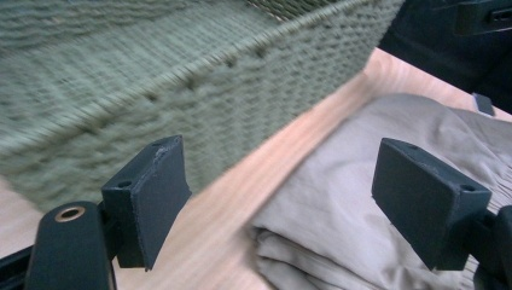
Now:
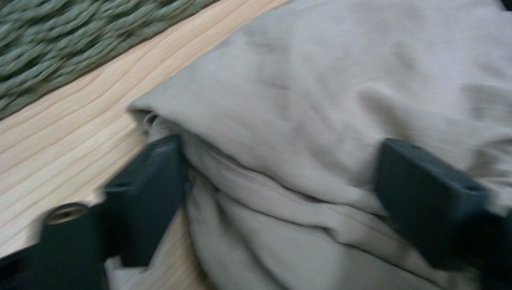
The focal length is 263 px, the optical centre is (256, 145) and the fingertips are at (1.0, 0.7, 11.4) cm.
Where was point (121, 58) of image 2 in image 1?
[219, 178]
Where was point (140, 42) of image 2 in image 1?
[229, 167]
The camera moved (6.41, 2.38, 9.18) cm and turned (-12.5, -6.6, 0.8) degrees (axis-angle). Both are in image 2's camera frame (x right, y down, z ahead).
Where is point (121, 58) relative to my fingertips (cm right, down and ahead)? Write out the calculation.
Same point in image 1: (219, 178)
Lens distortion: small
Without the rotation = (219, 178) rotated by (12.5, 6.6, -0.8) degrees = (250, 121)
Shift in x = 250 − 121 = 129 px
Pixels from centre = 250 − 256 = -6 px
Depth = (focal length × move right − pixels from centre × move ahead) / shift = (263 × 6.41 − (-6) × 9.18) / 129 = (1685.83 − (-55.08)) / 129 = 1740.91 / 129 = 13.5 cm
Right of the camera = (x − centre x) × depth / focal length = (121 − 256) × 13.5 / 263 = -6.9 cm
Down from the camera = (y − centre y) × depth / focal length = (58 − 145) × 13.5 / 263 = -4.5 cm
Offset = (right, down, depth) − fingertips = (-6.9, -4.5, 13.5) − (1.0, 0.7, 11.4) = (-7.9, -5.2, 2.1) cm
If I closed now, would that point be between the fingertips? no
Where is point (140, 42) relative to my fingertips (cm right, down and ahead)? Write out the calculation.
Same point in image 1: (229, 167)
Lens distortion: small
Without the rotation = (229, 167) rotated by (12.5, 6.6, -0.8) degrees = (259, 109)
Shift in x = 259 − 140 = 119 px
Pixels from centre = 259 − 256 = 3 px
Depth = (focal length × move right − pixels from centre × move ahead) / shift = (263 × 6.41 − 3 × 9.18) / 119 = (1685.83 − 27.54) / 119 = 1658.29 / 119 = 13.9 cm
Right of the camera = (x − centre x) × depth / focal length = (140 − 256) × 13.9 / 263 = -6.1 cm
Down from the camera = (y − centre y) × depth / focal length = (42 − 145) × 13.9 / 263 = -5.4 cm
Offset = (right, down, depth) − fingertips = (-6.1, -5.4, 13.9) − (1.0, 0.7, 11.4) = (-7.1, -6.1, 2.5) cm
If I closed now, would that point be between the fingertips? no
